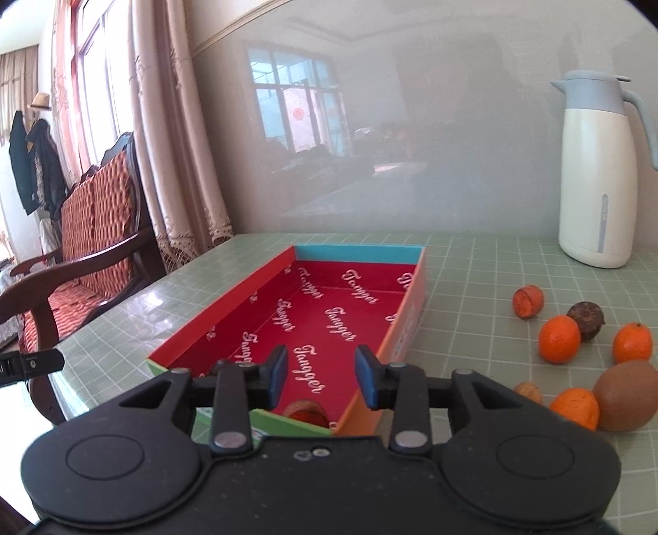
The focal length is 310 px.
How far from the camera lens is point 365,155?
524 mm

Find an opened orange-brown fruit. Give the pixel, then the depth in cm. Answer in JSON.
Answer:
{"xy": [528, 301], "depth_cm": 23.9}

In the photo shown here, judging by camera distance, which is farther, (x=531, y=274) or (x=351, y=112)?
(x=351, y=112)

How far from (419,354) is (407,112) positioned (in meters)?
0.41

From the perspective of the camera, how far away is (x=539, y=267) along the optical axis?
0.32 m

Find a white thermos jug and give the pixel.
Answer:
(598, 173)

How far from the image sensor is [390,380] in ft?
0.31

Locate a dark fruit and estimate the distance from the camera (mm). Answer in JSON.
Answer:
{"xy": [586, 315], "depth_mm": 192}

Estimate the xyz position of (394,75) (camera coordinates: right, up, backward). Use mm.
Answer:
(120, 350, -426)

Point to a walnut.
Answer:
(528,391)

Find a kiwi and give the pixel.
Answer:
(627, 395)

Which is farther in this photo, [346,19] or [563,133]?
[346,19]

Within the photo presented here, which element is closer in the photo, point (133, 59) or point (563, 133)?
point (563, 133)

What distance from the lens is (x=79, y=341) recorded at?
0.35 meters

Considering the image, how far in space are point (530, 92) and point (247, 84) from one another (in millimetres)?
569

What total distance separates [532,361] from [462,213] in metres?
0.34

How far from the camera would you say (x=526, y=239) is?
40.1cm

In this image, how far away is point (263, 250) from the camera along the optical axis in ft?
1.86

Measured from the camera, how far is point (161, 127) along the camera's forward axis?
0.58 m

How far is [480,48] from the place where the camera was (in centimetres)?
33.0

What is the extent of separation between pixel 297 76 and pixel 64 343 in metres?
0.65

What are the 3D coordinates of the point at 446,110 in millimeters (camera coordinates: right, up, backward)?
(200, 278, -414)
